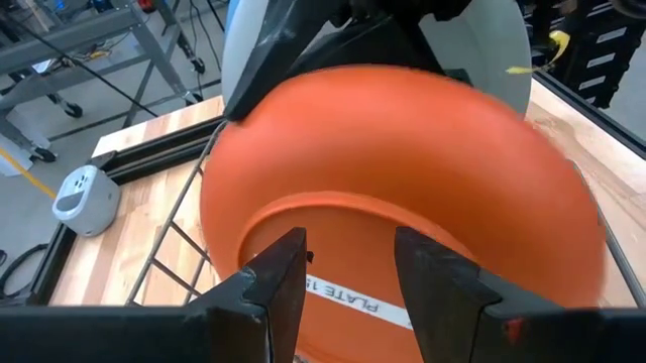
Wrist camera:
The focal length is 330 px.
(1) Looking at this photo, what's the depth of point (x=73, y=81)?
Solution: 2239 mm
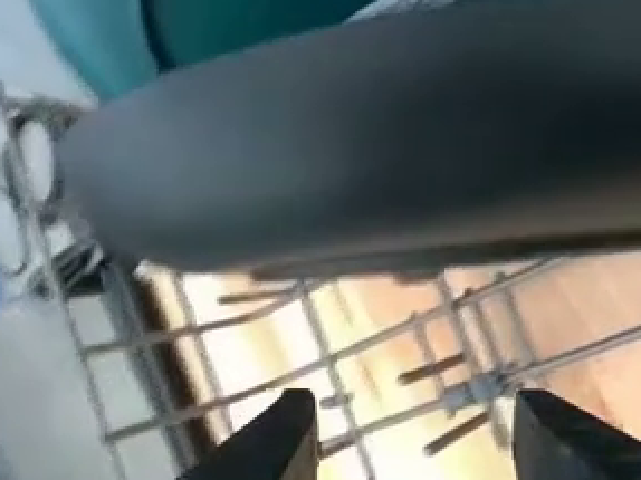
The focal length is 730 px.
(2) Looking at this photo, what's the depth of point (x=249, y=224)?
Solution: 112 mm
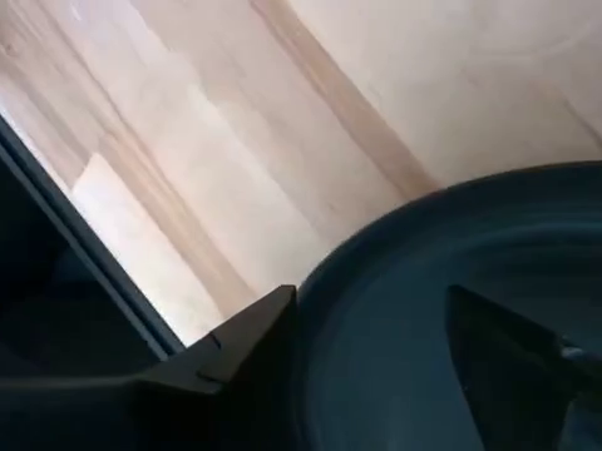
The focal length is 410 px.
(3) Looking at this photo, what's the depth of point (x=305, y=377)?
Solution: 140 mm
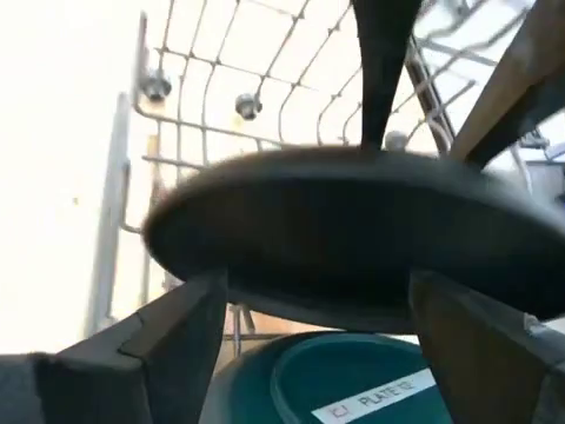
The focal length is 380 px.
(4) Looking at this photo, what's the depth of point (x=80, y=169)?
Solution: 261 mm
